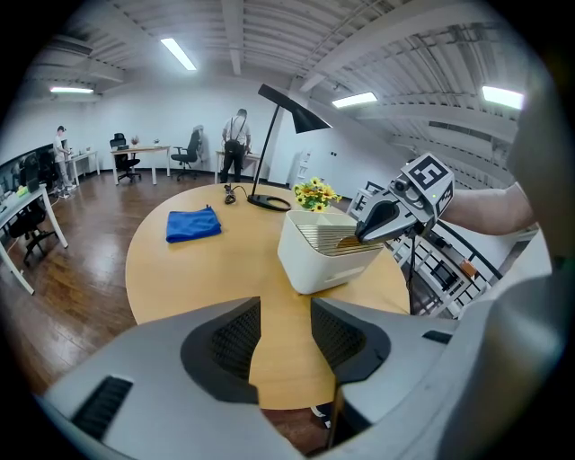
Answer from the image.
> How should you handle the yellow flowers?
Gently, without crushing the petals
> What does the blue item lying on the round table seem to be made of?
It seems to be made of soft fabric, like a folded cloth or towel.
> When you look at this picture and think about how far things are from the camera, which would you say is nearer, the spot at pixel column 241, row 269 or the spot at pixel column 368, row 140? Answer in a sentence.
Between the spot at pixel column 241, row 269 and the spot at pixel column 368, row 140, the one more in the foreground is the spot at pixel column 241, row 269.
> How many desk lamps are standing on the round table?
Just one
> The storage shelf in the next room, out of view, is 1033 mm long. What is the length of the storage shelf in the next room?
1033 mm
